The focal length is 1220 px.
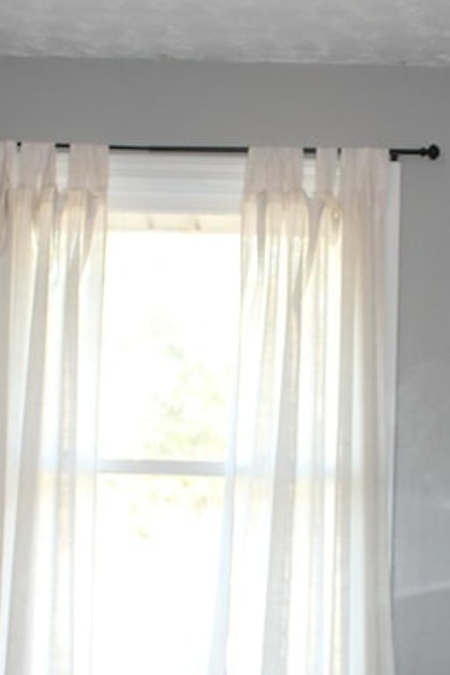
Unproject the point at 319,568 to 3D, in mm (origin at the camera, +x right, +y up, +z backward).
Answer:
(211, -520, -2703)

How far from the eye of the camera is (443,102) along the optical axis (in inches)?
117

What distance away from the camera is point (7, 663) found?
270cm

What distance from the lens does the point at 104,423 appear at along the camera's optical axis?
2.99 metres

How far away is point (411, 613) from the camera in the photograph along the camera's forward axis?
9.10ft

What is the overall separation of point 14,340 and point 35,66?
68 cm

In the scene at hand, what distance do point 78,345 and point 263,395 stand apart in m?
0.44

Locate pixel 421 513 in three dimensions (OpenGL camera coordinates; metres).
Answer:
(0.46, -0.41, -2.81)

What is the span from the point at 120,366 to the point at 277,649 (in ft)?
2.64

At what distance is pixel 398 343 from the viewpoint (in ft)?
9.46

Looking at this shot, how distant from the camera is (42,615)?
9.00 feet

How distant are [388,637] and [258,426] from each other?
56cm

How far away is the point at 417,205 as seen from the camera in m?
2.94

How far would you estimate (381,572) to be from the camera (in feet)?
8.86

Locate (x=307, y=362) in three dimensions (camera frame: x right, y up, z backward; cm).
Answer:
(19, -6, -282)

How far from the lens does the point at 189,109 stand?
119 inches

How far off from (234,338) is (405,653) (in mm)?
857

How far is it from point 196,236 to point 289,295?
1.13 ft
